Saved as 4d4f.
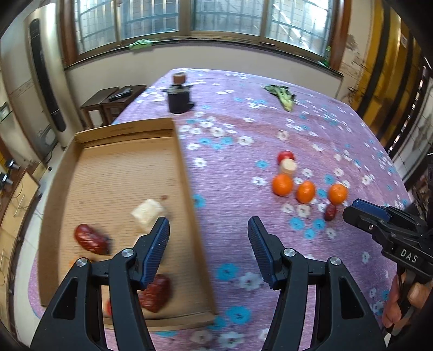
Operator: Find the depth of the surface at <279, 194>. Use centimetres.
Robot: 23
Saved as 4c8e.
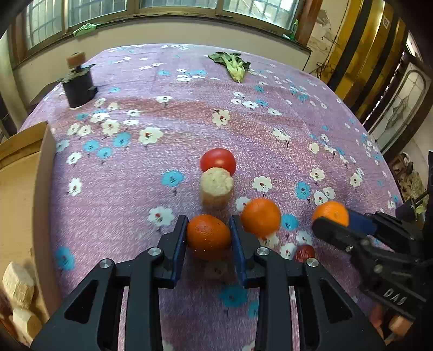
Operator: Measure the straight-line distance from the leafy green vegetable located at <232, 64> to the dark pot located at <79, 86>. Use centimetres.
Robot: 31
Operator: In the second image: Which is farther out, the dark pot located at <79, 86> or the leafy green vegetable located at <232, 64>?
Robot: leafy green vegetable
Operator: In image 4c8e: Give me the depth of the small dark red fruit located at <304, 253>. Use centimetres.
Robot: 12
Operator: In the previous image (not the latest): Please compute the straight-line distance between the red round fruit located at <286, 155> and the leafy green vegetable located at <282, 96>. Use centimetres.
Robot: 30
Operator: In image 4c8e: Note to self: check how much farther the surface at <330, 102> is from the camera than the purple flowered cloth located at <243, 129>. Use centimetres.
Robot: 18
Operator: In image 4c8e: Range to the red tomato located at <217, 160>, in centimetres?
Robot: 14
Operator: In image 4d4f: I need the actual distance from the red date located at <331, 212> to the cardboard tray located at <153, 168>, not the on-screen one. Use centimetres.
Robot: 28
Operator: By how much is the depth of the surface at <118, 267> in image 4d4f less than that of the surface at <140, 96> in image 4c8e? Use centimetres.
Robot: 16
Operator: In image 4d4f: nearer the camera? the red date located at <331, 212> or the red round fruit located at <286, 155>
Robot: red date
